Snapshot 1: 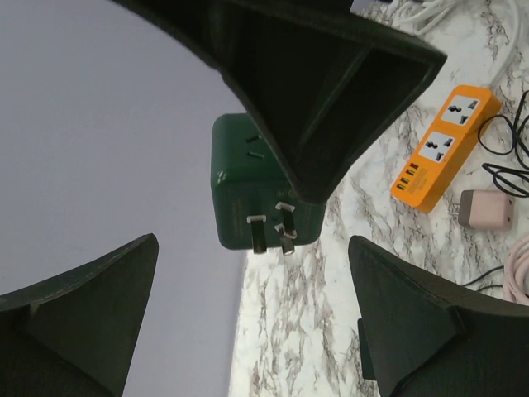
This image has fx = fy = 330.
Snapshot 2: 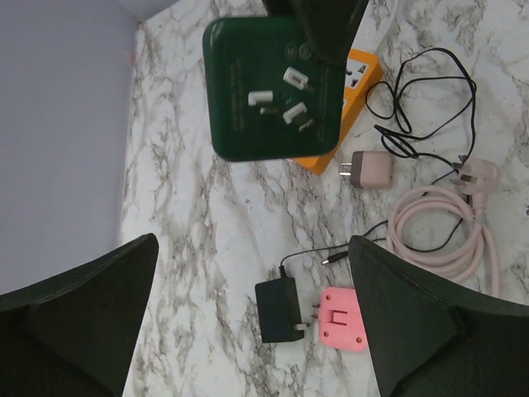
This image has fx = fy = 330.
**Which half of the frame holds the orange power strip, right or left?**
right

